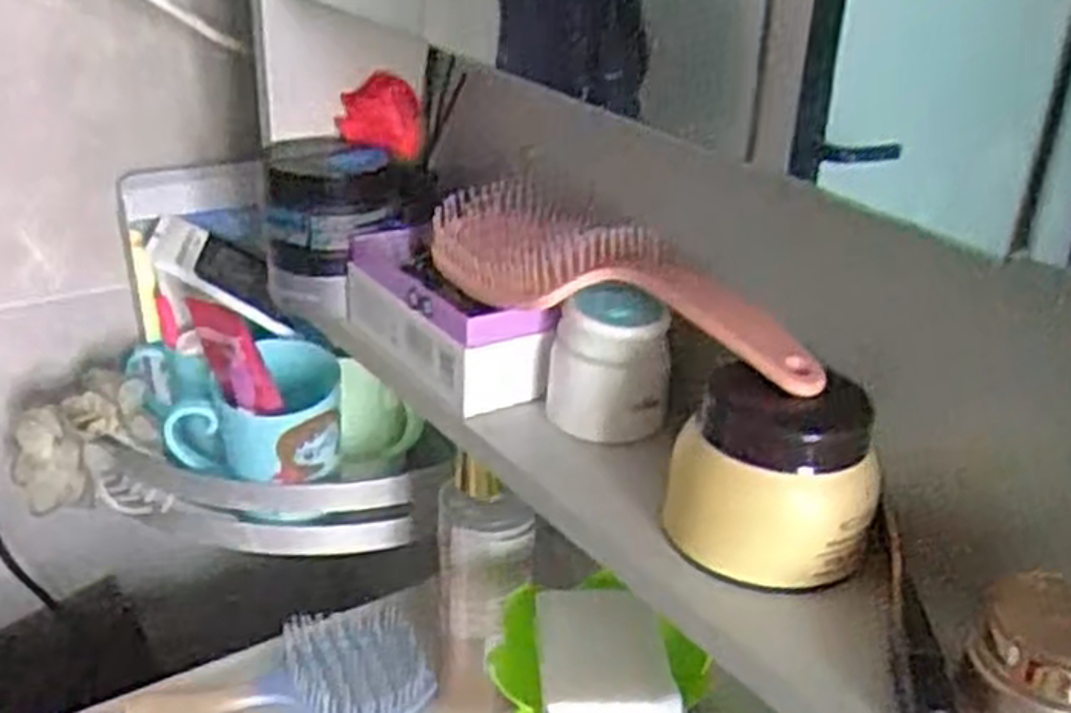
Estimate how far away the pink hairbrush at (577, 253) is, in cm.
50.3
